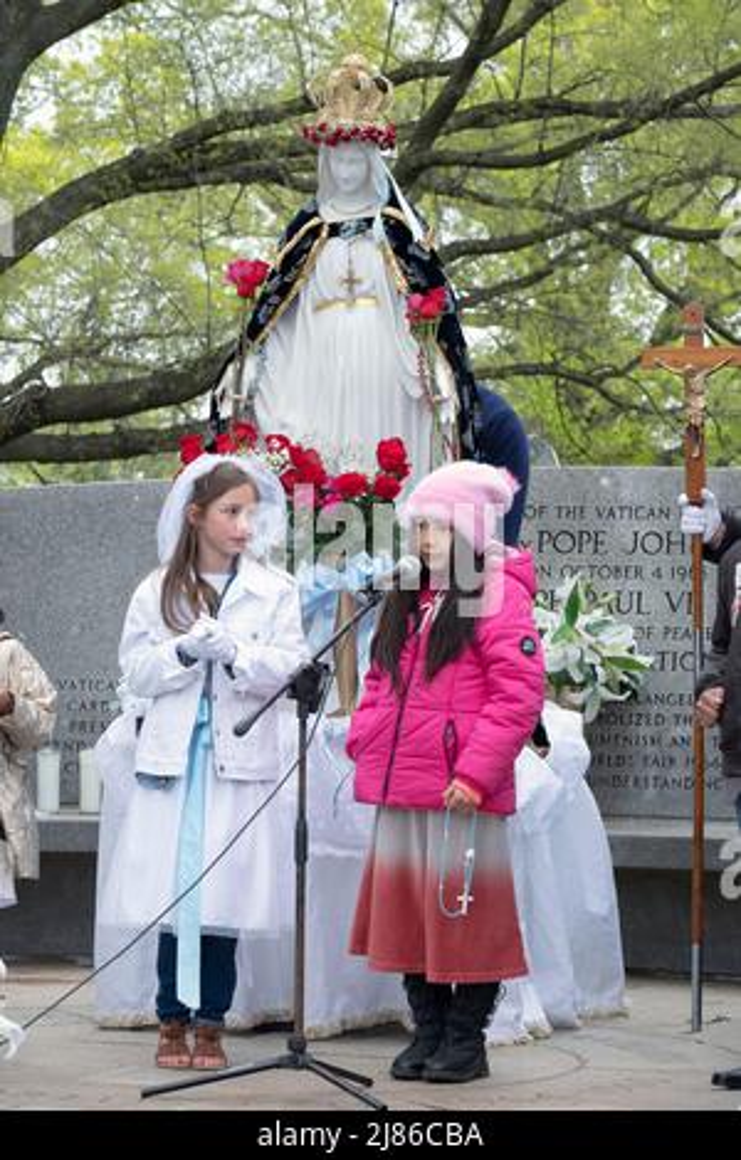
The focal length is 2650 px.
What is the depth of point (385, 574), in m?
7.562
